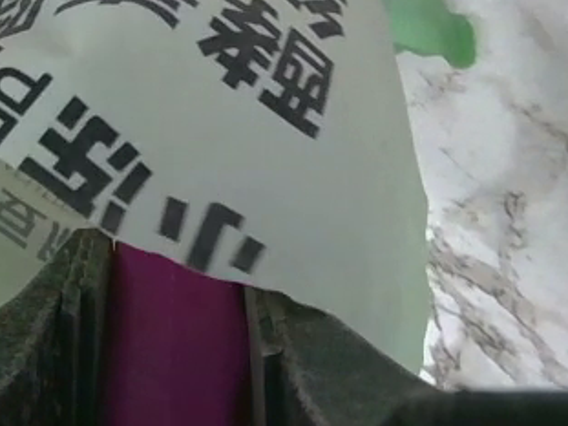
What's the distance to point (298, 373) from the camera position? 8.1 cm
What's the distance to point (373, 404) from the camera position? 7.3 cm
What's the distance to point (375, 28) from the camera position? 17.5 cm
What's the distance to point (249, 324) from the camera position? 11.1 cm
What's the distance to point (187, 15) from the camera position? 13.8 cm
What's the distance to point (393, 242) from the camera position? 15.4 cm
